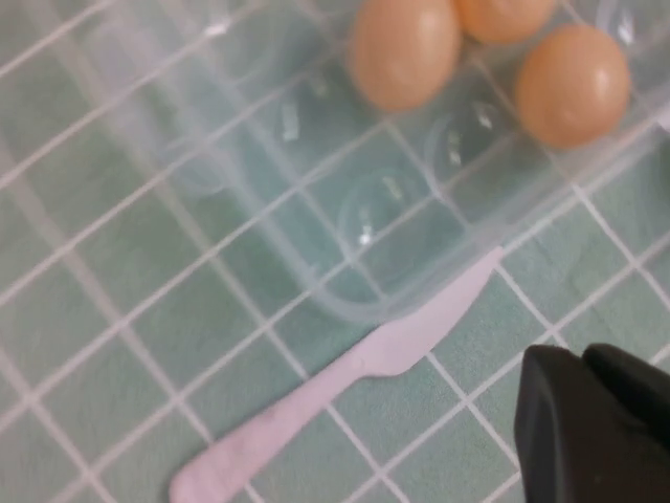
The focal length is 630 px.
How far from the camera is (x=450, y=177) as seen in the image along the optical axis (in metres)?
0.293

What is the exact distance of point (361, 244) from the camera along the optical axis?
0.294 metres

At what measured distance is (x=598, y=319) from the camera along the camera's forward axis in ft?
0.947

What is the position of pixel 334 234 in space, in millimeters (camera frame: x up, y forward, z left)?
(11, 295, 1)

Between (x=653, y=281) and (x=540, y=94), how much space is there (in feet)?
0.348

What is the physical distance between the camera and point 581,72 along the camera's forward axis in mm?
239

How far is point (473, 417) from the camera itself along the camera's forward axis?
11.41 inches

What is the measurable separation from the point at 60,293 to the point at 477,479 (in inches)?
8.25

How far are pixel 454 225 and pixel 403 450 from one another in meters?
0.105

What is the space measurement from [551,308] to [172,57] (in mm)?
210

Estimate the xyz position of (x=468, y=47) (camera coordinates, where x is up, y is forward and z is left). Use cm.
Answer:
(9.5, 29.1, -6.0)

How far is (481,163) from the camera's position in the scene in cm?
29.3

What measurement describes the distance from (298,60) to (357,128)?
42mm

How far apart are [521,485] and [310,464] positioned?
3.75 inches

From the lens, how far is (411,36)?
24.9 cm

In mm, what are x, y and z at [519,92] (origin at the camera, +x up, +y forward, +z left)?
(67, 258, -74)

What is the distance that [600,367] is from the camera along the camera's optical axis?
0.105 meters

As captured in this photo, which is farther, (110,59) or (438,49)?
(110,59)

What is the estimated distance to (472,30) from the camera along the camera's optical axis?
26.3 cm
